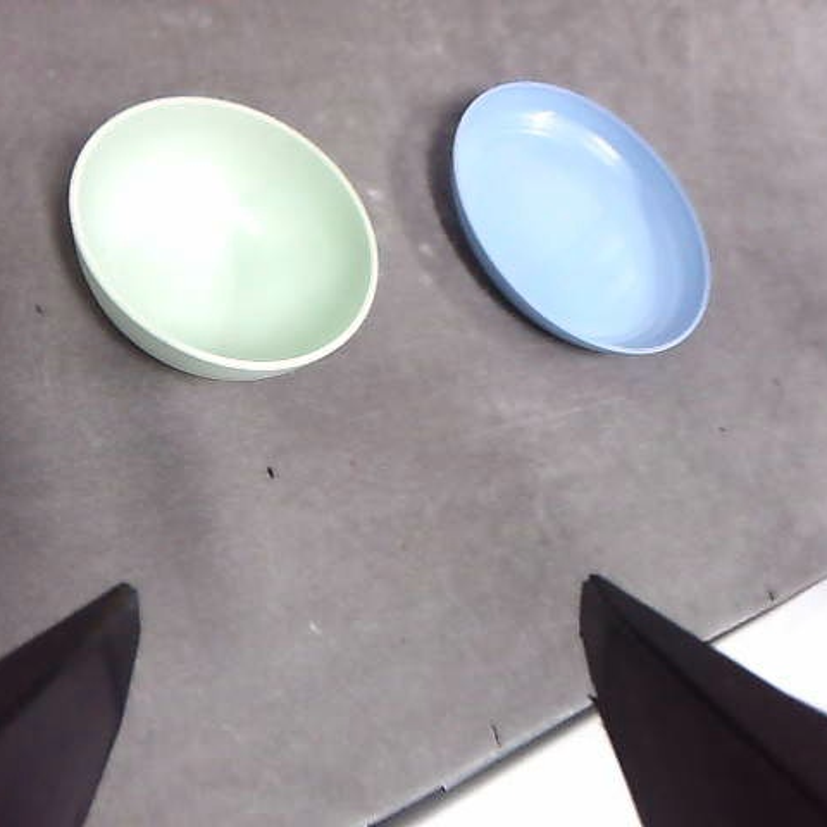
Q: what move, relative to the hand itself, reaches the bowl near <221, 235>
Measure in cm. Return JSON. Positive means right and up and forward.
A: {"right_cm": -7.1, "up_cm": 1.8, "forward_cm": 29.2}
